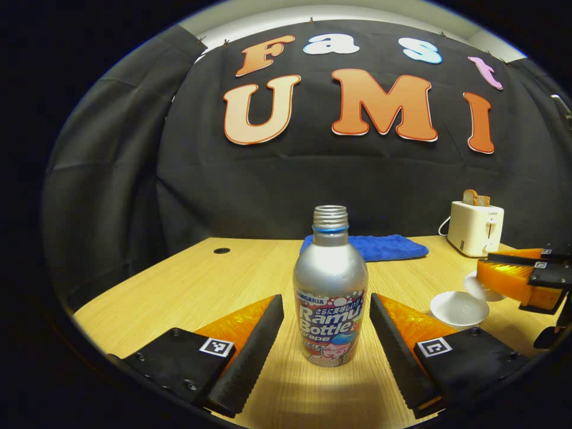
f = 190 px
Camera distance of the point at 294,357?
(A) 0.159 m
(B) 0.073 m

A

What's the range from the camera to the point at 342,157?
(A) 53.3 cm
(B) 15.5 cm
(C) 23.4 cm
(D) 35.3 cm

A

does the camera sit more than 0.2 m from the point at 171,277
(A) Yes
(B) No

A

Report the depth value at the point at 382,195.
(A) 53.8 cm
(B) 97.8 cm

A

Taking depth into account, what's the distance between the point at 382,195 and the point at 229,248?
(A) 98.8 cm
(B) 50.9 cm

B

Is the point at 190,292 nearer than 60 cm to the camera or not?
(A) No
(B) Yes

B

